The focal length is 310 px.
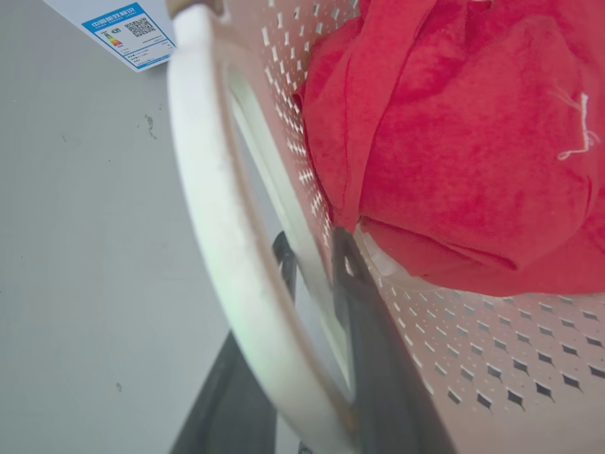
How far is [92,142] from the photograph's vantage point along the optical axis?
21.06 inches

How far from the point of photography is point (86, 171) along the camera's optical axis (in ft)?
1.756

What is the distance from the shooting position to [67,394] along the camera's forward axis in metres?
0.509

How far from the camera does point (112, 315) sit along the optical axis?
0.516 m

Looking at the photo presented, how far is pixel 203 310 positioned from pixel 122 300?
0.143m

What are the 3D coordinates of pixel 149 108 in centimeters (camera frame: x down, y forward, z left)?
(-19.7, 51.8, 25.5)

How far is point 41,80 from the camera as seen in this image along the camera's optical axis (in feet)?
1.808

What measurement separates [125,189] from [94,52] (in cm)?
25.4

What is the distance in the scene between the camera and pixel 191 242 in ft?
1.638

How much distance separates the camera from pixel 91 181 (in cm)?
53.3

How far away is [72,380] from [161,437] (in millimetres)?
175

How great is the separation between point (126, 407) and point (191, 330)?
16.3cm

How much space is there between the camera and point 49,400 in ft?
1.683

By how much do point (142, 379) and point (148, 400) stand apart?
0.032 meters

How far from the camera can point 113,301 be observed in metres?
0.518

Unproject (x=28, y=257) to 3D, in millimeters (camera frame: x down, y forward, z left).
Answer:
(53, 547, 475)

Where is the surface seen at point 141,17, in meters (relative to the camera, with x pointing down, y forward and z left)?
(-0.252, 0.365, 0.194)

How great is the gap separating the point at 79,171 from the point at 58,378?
343mm
